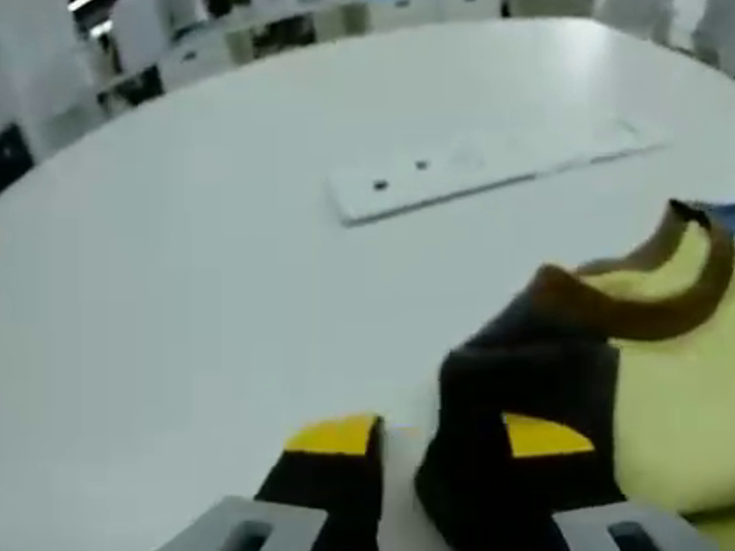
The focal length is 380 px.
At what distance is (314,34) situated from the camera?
3849 mm

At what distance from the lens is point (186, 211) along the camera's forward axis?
10.79 inches

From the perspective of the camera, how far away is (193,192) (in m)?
0.296

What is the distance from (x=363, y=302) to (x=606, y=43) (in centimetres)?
70.5

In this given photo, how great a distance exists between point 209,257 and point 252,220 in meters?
0.039

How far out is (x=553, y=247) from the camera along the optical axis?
181mm

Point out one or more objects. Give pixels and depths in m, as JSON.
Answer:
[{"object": "white table", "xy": [209, 303], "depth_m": 0.199}, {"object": "flat white strip", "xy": [493, 162], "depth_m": 0.244}]

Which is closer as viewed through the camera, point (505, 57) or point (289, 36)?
point (505, 57)

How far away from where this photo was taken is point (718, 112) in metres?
0.275

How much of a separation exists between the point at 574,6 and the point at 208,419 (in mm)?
2794

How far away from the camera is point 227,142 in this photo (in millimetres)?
358

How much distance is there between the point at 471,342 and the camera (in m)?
0.139

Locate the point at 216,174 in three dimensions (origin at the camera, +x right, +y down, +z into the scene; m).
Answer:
(-0.136, -0.086, 0.308)

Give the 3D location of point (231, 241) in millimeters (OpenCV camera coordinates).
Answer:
(-90, -21, 234)

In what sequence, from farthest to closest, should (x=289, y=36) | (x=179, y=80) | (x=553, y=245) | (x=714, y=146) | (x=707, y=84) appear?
(x=289, y=36), (x=179, y=80), (x=707, y=84), (x=714, y=146), (x=553, y=245)

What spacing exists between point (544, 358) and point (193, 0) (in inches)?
172.70

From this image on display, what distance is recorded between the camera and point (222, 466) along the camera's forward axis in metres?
0.133

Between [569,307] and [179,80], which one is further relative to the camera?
[179,80]
